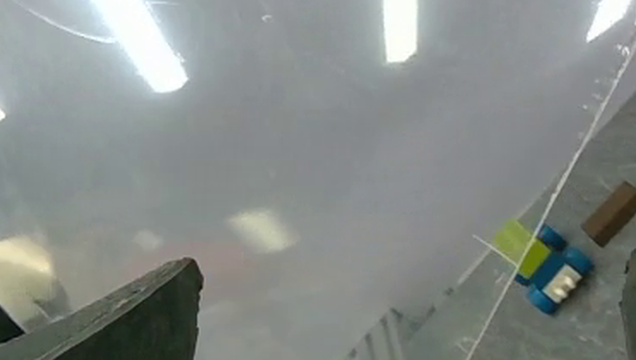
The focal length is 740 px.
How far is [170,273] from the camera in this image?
13.7 cm

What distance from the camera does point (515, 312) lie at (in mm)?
697

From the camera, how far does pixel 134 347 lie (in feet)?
0.39

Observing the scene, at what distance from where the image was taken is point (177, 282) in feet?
0.45

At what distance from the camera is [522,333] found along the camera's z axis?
665 mm

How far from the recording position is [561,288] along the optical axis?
0.62 metres

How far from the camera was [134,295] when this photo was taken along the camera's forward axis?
0.12m

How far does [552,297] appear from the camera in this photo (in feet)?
2.06
